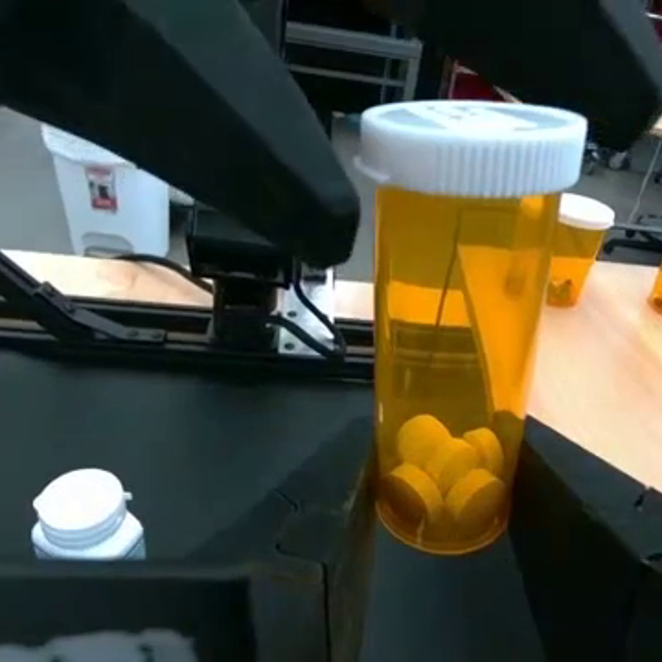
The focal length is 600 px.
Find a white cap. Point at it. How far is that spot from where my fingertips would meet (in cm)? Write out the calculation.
Where the fingertips would meet: at (435, 434), depth ~ 10.9 cm
White cap: at (442, 148), depth ~ 6.3 cm
Forward = object depth - fingertip depth = 6.3 - 10.9 = -4.6 cm
Right of the fingertips ~ -0.4 cm
Down from the fingertips ~ -3.8 cm
Total distance = sqrt(forward**2 + right**2 + down**2) = sqrt((-4.6)**2 + (-0.4)**2 + (-3.8)**2) = 6.0 cm
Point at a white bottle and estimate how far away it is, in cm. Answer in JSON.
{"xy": [87, 530], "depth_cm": 28.9}
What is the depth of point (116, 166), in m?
2.086
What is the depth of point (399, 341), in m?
0.080
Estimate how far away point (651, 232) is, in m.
3.060
